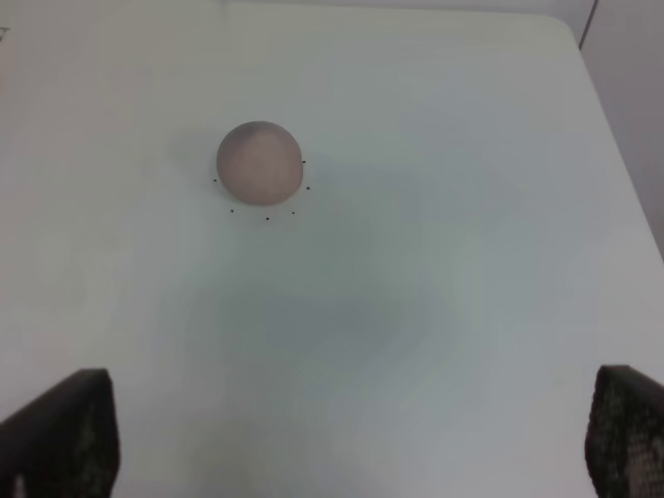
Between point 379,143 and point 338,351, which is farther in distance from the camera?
point 379,143

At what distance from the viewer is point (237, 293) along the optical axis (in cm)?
44.8

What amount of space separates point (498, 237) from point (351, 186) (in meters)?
0.125

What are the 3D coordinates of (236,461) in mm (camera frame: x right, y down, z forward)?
(-55, 123, 372)

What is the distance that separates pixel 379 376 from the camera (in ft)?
1.334

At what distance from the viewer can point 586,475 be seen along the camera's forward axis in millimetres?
367

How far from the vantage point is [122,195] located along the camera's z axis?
1.677 ft

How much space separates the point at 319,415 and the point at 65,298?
0.661 feet

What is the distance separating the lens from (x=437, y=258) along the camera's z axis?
467 mm

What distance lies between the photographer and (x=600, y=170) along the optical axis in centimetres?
52.4

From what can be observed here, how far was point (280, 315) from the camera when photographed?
0.436 metres

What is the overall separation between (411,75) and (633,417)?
1.784ft

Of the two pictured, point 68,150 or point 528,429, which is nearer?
point 528,429

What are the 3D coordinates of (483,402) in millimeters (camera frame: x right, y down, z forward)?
(97, 94, 396)

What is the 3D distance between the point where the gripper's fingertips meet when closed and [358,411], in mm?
280

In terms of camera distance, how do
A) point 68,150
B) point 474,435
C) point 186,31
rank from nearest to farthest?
point 474,435 → point 68,150 → point 186,31

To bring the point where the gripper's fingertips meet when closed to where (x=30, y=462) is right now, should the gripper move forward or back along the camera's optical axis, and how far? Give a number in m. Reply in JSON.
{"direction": "back", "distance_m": 0.032}

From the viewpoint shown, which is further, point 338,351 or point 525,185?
point 525,185

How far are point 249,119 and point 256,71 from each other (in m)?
0.074

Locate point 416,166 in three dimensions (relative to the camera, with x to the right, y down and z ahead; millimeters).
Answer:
(74, -73, 530)

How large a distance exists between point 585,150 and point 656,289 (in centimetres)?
14.6

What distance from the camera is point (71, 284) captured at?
45.5cm

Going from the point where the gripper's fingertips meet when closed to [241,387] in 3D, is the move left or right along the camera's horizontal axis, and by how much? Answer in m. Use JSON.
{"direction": "left", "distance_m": 0.062}

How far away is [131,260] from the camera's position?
468 mm

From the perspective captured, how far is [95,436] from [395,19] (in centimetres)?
63.8

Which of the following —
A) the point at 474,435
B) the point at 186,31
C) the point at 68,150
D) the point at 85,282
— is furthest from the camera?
the point at 186,31

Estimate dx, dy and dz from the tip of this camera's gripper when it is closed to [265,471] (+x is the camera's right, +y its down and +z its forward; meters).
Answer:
(-0.043, 0.097, 0.249)
